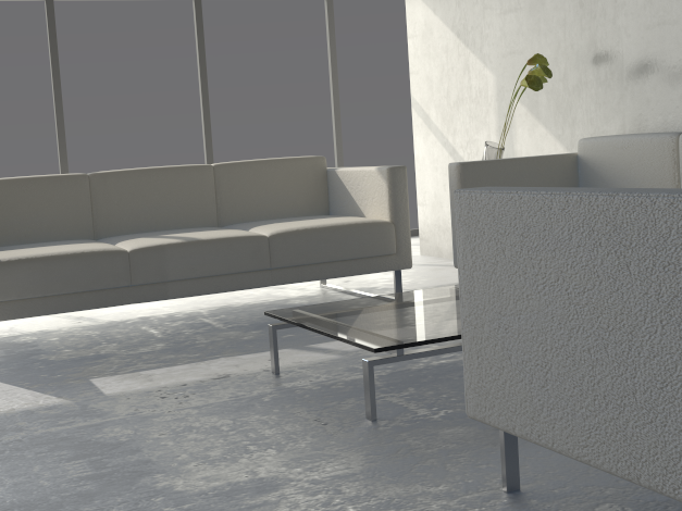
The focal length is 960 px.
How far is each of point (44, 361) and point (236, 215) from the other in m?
1.28

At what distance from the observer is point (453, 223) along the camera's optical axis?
4.03 metres

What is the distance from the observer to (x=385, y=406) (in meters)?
2.57

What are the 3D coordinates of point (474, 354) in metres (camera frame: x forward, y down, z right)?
(1.82, 0.18, 0.25)

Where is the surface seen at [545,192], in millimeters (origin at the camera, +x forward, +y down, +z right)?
(1587, -102, 331)

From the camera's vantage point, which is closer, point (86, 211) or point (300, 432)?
point (300, 432)

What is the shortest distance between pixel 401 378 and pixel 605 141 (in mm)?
1702

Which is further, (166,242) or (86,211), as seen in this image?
(86,211)

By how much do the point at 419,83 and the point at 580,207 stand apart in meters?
4.31

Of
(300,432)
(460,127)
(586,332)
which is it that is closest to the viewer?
(586,332)

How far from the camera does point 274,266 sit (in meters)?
3.84

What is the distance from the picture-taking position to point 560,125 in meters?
4.63

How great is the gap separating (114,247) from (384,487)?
6.40 feet

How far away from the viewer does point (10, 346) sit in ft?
12.2

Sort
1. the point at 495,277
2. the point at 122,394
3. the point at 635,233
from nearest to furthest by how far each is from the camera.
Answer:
1. the point at 635,233
2. the point at 495,277
3. the point at 122,394

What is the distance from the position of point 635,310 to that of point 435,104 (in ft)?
14.0

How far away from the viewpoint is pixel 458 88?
5360 millimetres

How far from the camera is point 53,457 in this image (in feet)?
7.47

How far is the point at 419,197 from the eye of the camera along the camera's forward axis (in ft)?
19.2

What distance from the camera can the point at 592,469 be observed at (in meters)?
2.01

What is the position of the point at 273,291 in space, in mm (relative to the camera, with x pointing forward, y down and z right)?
(4755, 179, -334)

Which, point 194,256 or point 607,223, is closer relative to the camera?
point 607,223

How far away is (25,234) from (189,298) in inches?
38.7
